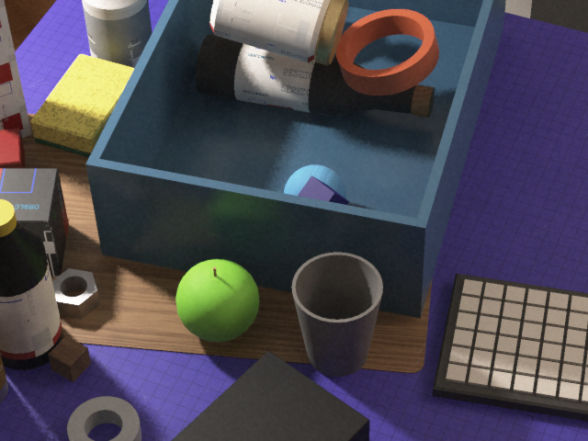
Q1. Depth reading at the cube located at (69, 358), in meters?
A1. 1.34

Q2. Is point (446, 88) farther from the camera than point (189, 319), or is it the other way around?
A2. point (446, 88)

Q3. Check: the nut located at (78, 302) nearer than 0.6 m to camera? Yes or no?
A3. No

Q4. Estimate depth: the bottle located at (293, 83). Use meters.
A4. 1.52

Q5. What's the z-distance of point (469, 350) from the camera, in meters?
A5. 1.34

